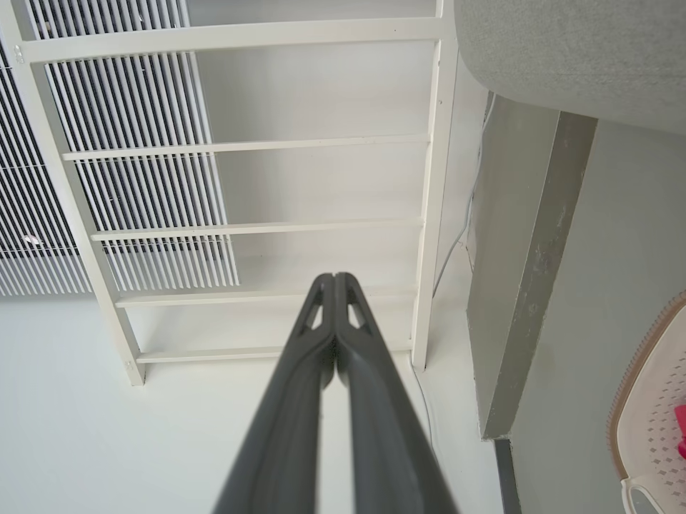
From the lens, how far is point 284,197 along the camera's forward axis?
1.060 metres

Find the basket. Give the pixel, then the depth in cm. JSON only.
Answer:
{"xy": [667, 370], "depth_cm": 40.8}

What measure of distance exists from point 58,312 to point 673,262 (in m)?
1.505

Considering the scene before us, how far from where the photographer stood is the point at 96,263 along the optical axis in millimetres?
828

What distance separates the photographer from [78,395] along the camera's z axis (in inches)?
39.01

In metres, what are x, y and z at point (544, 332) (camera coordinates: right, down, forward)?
(0.465, 0.174, 0.826)

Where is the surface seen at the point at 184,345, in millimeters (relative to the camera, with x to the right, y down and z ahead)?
(-482, 269, 1037)

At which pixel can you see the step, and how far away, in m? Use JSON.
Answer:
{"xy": [525, 271], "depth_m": 0.763}

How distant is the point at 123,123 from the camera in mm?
751

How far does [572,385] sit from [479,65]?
2.222ft

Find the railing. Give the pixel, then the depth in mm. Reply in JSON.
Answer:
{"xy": [224, 228], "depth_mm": 828}

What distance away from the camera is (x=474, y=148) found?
98.6 centimetres

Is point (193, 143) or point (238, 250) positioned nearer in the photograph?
point (193, 143)

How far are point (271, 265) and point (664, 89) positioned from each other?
1.034 meters

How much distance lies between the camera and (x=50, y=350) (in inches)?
40.41

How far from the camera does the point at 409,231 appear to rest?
111.0cm

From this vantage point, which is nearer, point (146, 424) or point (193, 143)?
point (193, 143)

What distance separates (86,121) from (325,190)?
622 mm

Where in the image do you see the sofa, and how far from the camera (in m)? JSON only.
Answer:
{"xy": [617, 57], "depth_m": 0.196}

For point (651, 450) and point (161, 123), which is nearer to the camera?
point (651, 450)

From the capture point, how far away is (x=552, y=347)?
2.637ft
